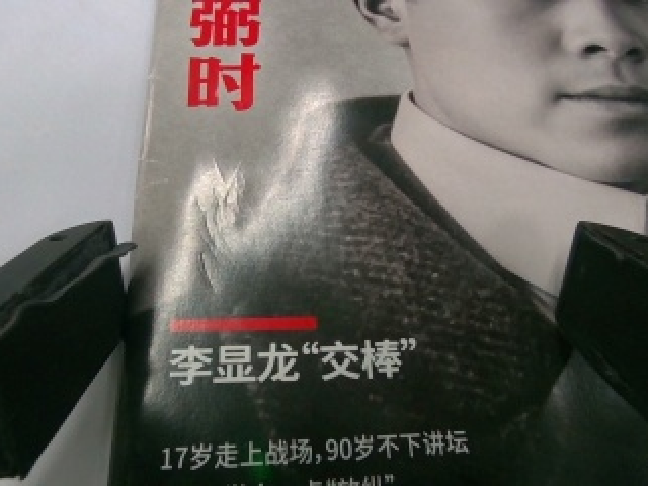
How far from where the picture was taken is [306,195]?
0.332 feet

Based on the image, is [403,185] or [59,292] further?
[403,185]

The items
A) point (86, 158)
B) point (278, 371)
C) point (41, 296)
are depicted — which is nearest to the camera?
point (41, 296)

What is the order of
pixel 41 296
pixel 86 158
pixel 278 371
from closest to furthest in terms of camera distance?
pixel 41 296 → pixel 278 371 → pixel 86 158

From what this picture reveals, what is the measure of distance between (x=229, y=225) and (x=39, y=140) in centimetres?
5.7

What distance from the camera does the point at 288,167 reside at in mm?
105

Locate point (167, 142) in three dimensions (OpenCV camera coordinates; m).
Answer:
(-0.036, -0.023, 0.101)

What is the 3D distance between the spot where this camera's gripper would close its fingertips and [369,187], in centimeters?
1.8

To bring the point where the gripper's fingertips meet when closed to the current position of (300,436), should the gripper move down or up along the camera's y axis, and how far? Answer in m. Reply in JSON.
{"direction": "down", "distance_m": 0.035}

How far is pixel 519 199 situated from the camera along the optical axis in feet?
0.342

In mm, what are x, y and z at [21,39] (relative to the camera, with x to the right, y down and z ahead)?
(-83, -56, 118)

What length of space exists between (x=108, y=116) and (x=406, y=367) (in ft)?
0.315

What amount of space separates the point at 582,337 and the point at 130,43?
0.434 ft

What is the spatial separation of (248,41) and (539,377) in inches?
4.13

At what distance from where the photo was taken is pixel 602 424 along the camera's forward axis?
0.087m

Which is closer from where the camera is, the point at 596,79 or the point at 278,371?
the point at 278,371

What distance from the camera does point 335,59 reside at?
4.69 inches

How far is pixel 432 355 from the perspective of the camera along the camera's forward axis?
0.295 feet

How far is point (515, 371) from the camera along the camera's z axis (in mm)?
90

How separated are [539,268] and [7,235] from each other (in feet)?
0.399

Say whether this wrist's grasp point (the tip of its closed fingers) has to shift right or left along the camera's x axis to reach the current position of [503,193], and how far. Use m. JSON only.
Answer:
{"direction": "right", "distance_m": 0.035}

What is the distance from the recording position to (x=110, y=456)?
0.084 m

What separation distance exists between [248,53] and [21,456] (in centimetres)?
9.7

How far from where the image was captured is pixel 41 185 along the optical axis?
4.12 inches

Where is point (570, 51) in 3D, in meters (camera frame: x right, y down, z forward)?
(0.066, -0.051, 0.118)

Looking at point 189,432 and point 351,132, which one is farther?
point 351,132

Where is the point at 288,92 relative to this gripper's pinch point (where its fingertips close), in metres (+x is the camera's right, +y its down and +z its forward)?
(-0.017, -0.041, 0.003)
